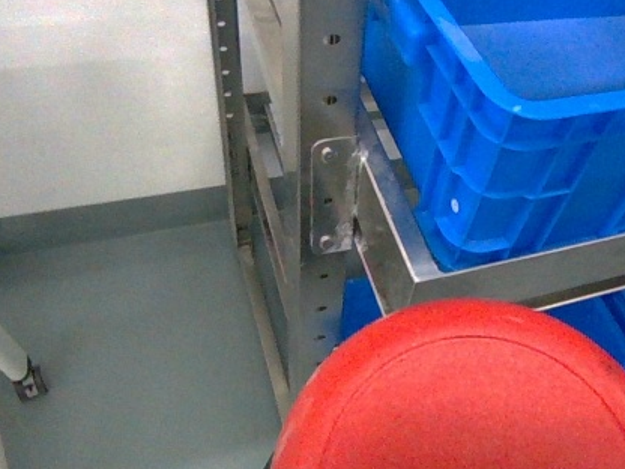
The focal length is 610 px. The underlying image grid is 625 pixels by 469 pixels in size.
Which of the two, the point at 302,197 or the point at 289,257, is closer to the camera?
the point at 302,197

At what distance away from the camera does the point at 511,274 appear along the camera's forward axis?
1.484 feet

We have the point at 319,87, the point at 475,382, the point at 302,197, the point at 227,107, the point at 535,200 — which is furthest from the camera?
the point at 227,107

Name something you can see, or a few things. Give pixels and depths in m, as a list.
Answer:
- red button (477, 451): 0.063 m

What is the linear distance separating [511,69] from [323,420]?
2.068ft

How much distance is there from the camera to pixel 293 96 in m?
0.466

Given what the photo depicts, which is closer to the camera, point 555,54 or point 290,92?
point 290,92

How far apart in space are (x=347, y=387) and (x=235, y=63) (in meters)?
1.064

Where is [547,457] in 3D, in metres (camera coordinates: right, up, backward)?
(0.025, -0.024, -0.062)

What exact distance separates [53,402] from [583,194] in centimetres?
108.9

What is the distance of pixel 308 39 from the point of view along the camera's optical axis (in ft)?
1.394

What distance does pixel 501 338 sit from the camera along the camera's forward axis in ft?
0.217

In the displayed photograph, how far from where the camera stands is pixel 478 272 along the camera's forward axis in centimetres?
43.7

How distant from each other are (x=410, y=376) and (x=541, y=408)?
0.015m

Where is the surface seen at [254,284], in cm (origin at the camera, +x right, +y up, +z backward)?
(-12.1, -10.7, -132.1)

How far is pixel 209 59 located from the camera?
1262 mm

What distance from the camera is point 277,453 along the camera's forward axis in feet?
0.231

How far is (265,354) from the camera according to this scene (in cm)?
119.2
